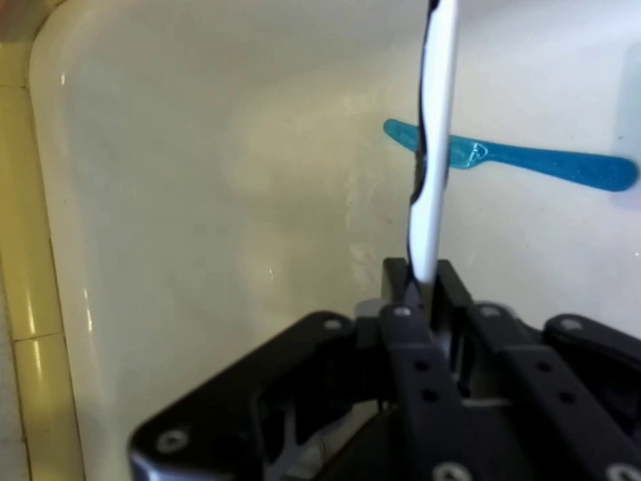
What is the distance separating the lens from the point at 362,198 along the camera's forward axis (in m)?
0.390

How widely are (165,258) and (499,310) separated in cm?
27.5

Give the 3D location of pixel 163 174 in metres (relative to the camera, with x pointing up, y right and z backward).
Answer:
(0.049, -0.115, -0.360)

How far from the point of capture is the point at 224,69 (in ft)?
1.203

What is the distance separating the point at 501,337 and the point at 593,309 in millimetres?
263

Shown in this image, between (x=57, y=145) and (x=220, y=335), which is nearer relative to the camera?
(x=57, y=145)

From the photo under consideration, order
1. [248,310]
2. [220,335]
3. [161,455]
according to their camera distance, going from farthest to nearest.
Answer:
[248,310] > [220,335] > [161,455]

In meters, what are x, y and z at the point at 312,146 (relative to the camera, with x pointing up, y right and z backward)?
(0.077, -0.006, -0.404)

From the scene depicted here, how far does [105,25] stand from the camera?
29.8cm

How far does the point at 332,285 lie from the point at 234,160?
0.135 m

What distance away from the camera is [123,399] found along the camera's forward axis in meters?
0.309

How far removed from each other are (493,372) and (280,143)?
1.101ft

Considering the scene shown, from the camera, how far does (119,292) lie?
318 millimetres

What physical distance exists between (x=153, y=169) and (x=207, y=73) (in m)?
0.083

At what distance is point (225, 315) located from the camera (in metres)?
0.397

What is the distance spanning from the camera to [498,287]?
0.354 meters

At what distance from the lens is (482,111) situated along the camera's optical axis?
0.353m

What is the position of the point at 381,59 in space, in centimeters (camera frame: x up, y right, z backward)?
(13.5, 4.6, -36.6)

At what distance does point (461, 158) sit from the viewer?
36.0cm

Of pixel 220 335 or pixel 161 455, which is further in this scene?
pixel 220 335

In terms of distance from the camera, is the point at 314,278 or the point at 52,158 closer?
the point at 52,158

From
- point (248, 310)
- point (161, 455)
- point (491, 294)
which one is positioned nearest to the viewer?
point (161, 455)

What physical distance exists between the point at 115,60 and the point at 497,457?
0.323 metres
